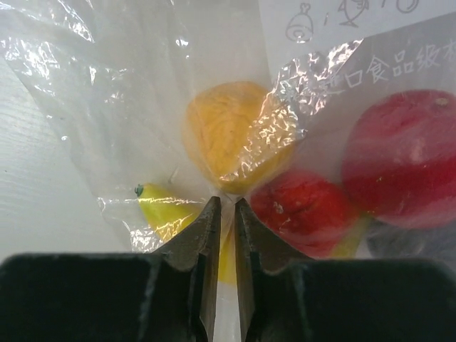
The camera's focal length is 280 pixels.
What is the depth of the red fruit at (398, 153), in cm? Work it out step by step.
Physical size ≈ 7.3 cm
Endpoints: (398, 93), (398, 226)
Apparent size = 226 − 93 = 133 px
Distance = focal length × physical size / apparent size = 280 × 7.3 / 133 = 15.4 cm
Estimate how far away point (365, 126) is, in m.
0.155
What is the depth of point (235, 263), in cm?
15.7
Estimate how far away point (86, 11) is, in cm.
14.3
